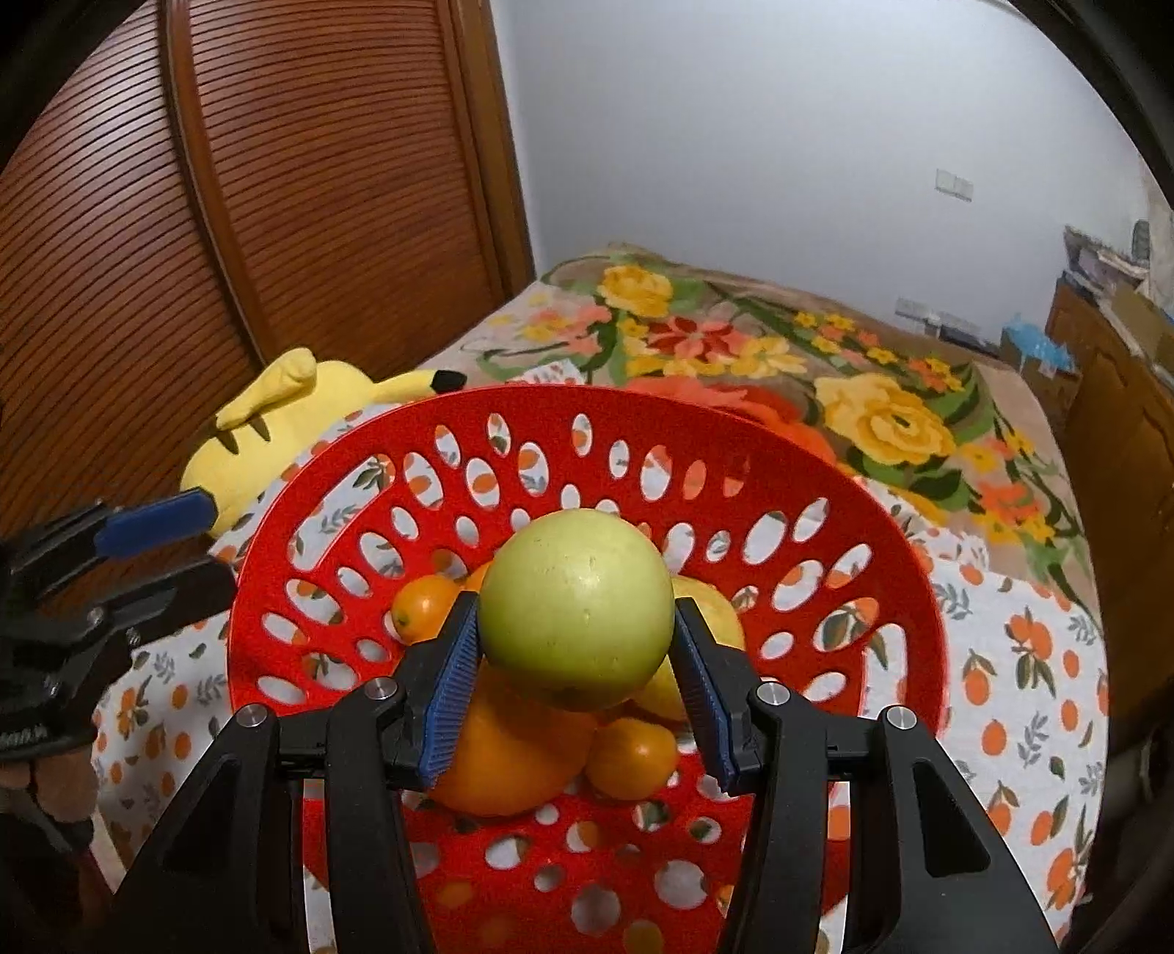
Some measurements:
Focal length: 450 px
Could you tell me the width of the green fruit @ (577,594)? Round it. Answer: 5 cm.
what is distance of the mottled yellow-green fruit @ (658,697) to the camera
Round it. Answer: 15 cm.
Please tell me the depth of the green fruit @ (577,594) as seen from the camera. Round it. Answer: 10 cm.
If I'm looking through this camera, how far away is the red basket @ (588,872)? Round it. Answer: 11 cm.
